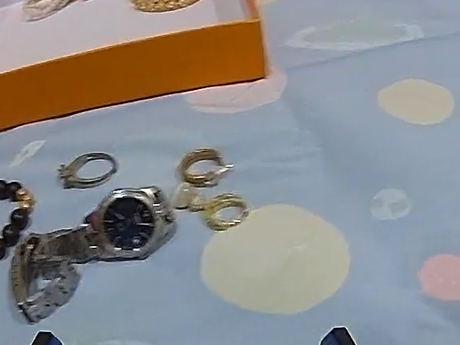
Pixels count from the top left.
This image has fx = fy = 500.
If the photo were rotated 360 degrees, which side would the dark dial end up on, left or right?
left
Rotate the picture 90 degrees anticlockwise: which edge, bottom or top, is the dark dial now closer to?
bottom
